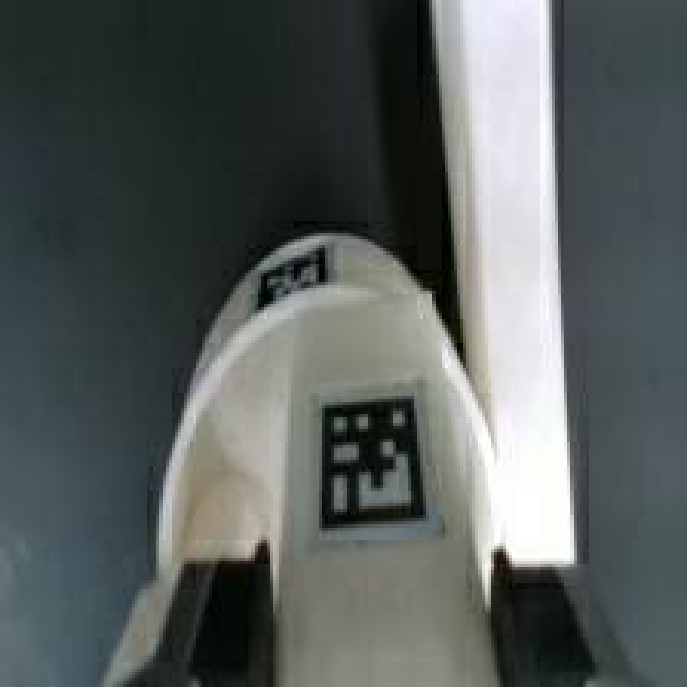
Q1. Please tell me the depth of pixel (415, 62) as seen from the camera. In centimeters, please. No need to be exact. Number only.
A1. 14

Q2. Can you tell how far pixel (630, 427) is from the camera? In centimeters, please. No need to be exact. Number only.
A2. 18

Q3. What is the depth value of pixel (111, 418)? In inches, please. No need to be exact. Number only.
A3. 6

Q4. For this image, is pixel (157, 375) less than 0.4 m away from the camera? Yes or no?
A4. yes

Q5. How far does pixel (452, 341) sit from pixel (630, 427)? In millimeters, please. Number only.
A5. 71

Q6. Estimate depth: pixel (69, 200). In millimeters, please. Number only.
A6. 146

